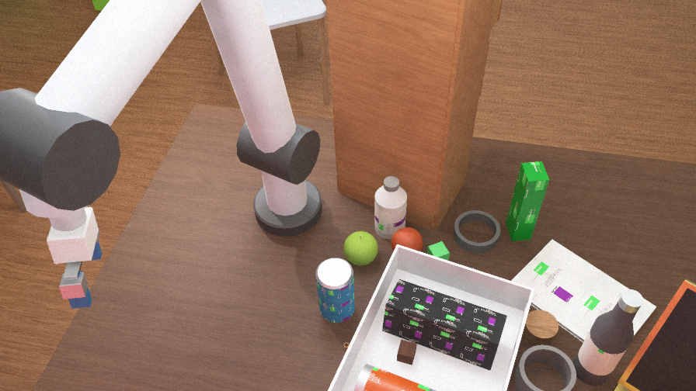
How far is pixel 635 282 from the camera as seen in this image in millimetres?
1191

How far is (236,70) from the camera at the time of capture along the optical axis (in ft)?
3.17

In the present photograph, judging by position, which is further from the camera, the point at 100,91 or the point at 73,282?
the point at 73,282

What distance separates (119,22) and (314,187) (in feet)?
2.17

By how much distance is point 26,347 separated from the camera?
1.96 meters

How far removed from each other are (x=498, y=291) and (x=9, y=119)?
0.84 metres

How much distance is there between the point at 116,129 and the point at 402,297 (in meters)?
1.93

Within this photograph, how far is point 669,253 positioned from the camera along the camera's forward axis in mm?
1235

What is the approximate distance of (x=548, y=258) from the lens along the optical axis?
1.22 m

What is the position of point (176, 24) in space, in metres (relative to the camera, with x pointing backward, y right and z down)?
(-0.769, -0.212, -0.212)

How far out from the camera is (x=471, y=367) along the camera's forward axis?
42.66 inches

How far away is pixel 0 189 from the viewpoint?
7.911 feet

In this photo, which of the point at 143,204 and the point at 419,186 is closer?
the point at 419,186

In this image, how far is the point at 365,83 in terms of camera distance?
3.596 ft

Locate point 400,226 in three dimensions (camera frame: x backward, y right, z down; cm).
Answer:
(-125.7, 10.6, 6.4)

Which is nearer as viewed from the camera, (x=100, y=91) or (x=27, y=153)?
(x=27, y=153)

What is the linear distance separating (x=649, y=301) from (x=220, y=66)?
7.057 feet

